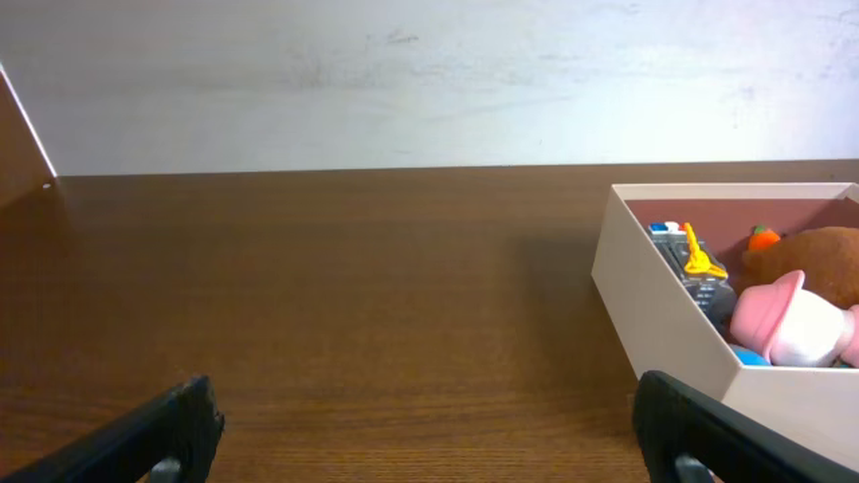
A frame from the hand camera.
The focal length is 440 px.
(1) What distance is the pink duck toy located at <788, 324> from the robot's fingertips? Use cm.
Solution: About 25.3 cm straight-line.
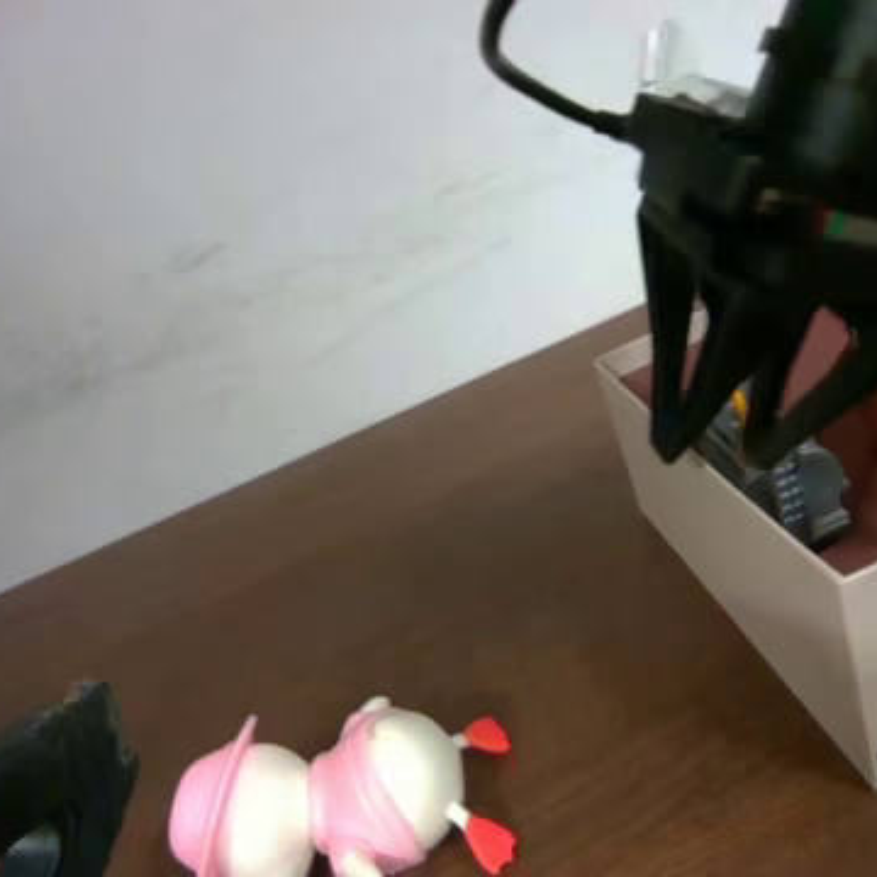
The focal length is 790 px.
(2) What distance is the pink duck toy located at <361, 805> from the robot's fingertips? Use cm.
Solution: About 20.3 cm straight-line.
